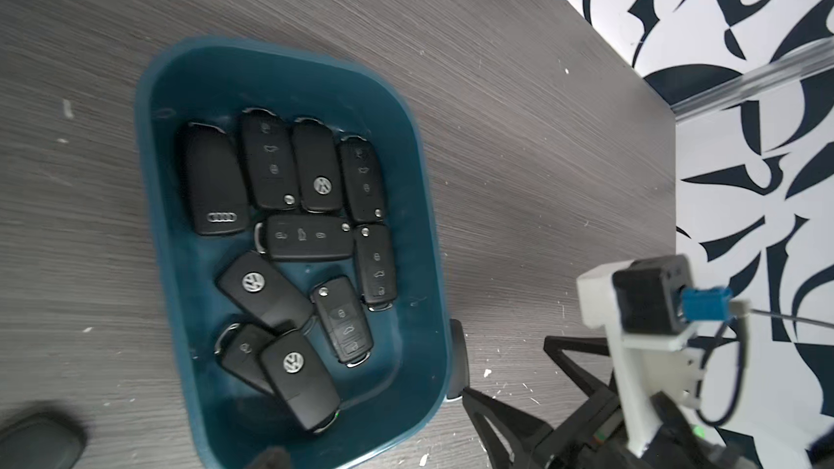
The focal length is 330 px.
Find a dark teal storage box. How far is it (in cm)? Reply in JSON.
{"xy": [210, 77], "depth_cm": 19.4}
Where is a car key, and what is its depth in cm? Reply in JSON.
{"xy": [213, 184], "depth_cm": 20.7}
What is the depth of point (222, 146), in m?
0.212
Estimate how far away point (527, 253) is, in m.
0.418
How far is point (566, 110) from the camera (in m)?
0.487
